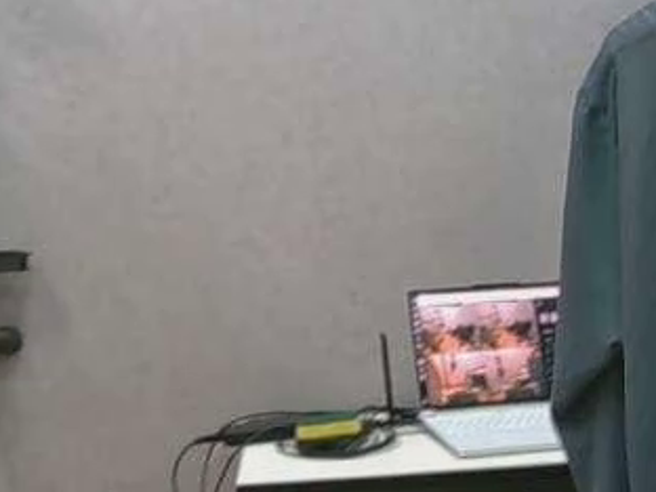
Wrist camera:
Question: Straight-line distance, the surface at (x=308, y=169) to the surface at (x=49, y=320)?
Answer: roughly 0.62 meters

Question: Are the camera and the surface at (x=49, y=320) separated by more than 4 meters? Yes or no?
Answer: no

Question: Measure how far the surface at (x=535, y=45) and the surface at (x=379, y=219) are from each other.
Answer: roughly 0.48 meters

Question: Give the depth of the surface at (x=308, y=169) relative to the camera.
Answer: roughly 1.72 meters

Question: What's the z-distance of the surface at (x=219, y=169) from the camera?
Answer: roughly 1.71 meters

Question: camera to the surface at (x=535, y=45) distance pls
Answer: roughly 1.75 meters

Question: The surface at (x=379, y=219) — depth?
Answer: roughly 1.73 meters

